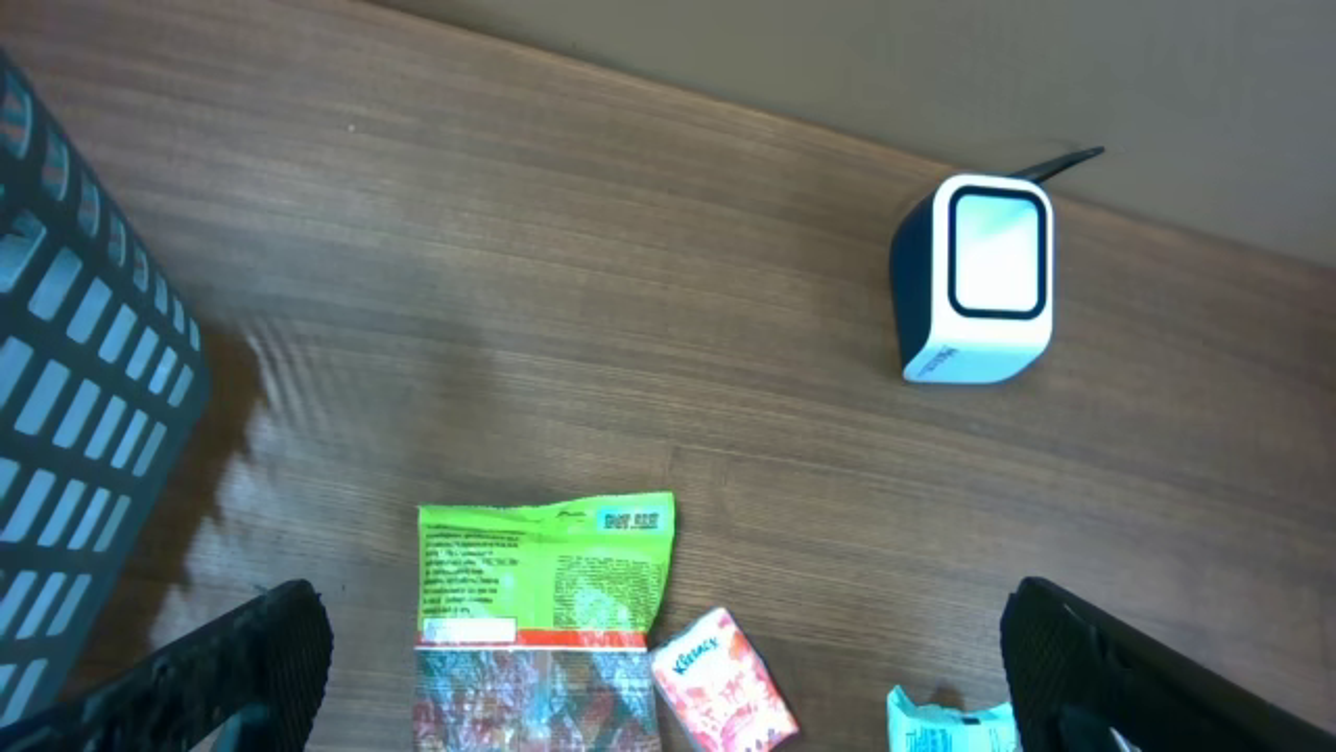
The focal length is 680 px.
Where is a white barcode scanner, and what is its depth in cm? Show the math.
Position in the image: (971, 247)
Edges: (897, 233), (1053, 278)
Size in pixels = √((1053 − 897)² + (278 − 233)²) = 162 px
Actual size ≈ 10.4 cm
Depth = focal length × actual size ÷ size in pixels = 680 × 10.4 ÷ 162 = 43.7 cm
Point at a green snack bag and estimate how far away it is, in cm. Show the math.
Position in the image: (545, 575)
Edges: (418, 622), (650, 622)
Size in pixels = 650 − 418 = 232 px
Actual size ≈ 12.1 cm
Depth = focal length × actual size ÷ size in pixels = 680 × 12.1 ÷ 232 = 35.5 cm
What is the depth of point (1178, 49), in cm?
42.6
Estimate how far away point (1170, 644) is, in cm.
44.9
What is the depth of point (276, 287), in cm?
41.7
